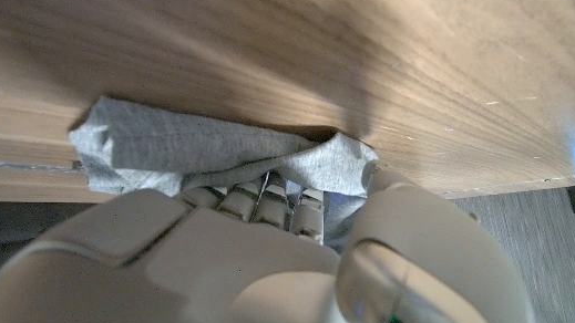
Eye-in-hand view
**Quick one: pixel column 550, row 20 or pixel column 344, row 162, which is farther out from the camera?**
pixel column 344, row 162

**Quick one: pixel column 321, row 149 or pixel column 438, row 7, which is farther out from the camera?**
pixel column 321, row 149

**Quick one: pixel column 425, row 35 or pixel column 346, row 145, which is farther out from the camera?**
pixel column 346, row 145

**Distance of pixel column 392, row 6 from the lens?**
70 mm

